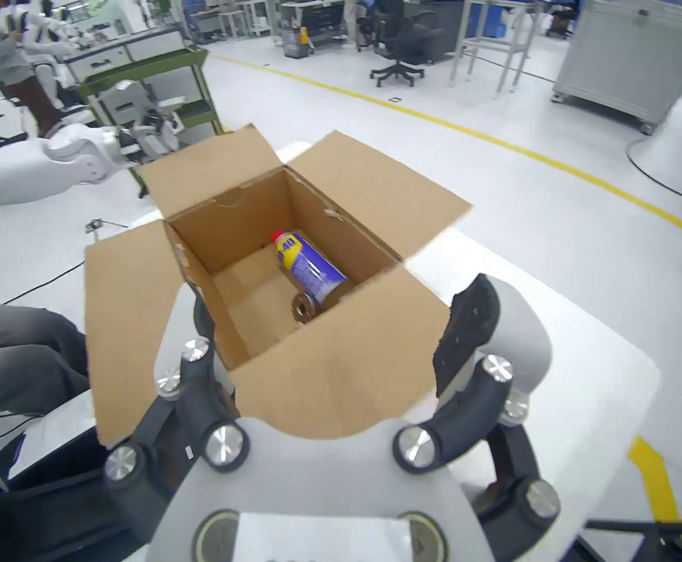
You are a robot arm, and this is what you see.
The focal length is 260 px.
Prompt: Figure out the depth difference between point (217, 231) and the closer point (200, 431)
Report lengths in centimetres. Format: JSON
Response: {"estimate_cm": 40.5}

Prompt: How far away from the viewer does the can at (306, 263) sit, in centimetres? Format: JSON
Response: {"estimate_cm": 43.4}

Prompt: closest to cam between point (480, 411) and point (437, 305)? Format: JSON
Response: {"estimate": "point (480, 411)"}

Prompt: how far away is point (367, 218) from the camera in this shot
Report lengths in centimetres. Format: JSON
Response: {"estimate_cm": 35.2}

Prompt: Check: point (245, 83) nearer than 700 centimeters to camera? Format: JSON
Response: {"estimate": true}

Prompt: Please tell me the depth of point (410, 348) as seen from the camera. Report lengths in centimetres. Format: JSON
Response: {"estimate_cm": 24.4}

